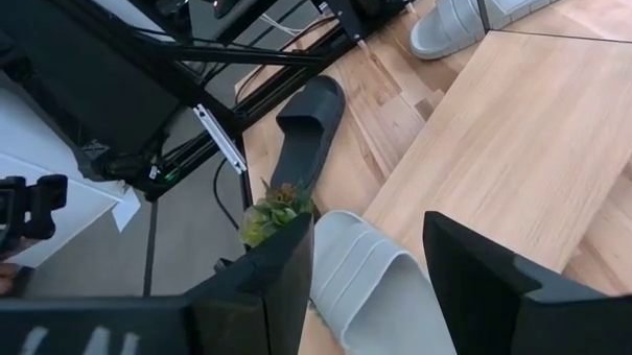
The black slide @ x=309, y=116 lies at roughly 53.1 cm from the camera.
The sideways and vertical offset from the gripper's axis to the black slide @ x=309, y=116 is 6.0 cm left and 5.5 cm down.
